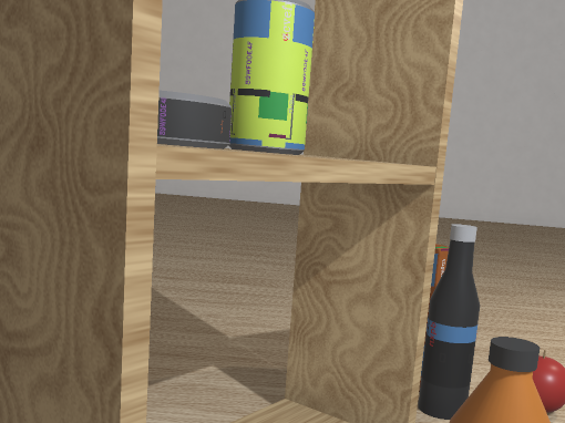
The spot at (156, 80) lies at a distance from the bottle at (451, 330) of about 0.50 m.
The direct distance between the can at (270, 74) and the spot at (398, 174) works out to 0.13 m.
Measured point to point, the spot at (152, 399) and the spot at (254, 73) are 0.42 m apart.
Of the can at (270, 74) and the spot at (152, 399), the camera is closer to the can at (270, 74).
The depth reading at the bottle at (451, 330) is 0.69 m.
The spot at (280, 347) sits 0.94 m from the camera.
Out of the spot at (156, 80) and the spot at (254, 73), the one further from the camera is the spot at (254, 73).
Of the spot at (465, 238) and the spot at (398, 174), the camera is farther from the spot at (465, 238).
